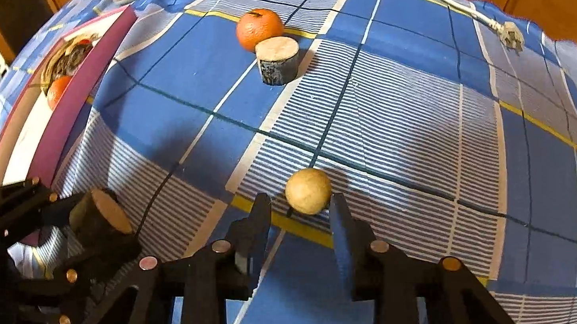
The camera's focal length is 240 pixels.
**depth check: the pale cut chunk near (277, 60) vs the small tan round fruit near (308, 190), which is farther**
pale cut chunk

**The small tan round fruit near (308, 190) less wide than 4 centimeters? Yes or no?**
yes

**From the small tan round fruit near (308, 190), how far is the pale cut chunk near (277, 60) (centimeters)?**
8.9

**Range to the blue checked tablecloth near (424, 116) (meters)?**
0.155

